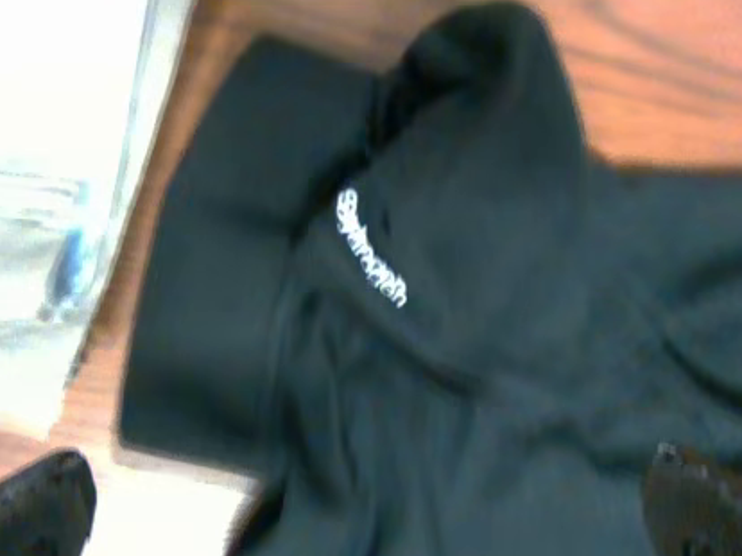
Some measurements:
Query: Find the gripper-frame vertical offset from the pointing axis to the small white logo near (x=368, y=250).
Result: 3cm down.
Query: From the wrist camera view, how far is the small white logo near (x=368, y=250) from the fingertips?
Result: 17cm.
